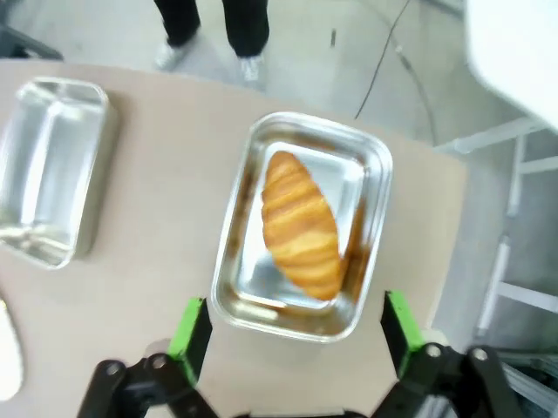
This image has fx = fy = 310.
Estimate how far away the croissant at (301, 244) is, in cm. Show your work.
True size ≈ 12.7 cm
Edge pixels: (292, 154), (306, 294)
Apparent size = √((306 − 292)² + (294 − 154)²) = 141 px
Depth = focal length × true size ÷ apparent size = 310 × 12.7 ÷ 141 = 27.9 cm
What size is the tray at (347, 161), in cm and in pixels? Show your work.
True size ≈ 18.8 cm
Edge pixels: (279, 335), (326, 120)
Apparent size = √((326 − 279)² + (335 − 120)²) = 220 px
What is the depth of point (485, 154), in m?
1.255
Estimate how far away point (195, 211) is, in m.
0.303
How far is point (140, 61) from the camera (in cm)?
119.4
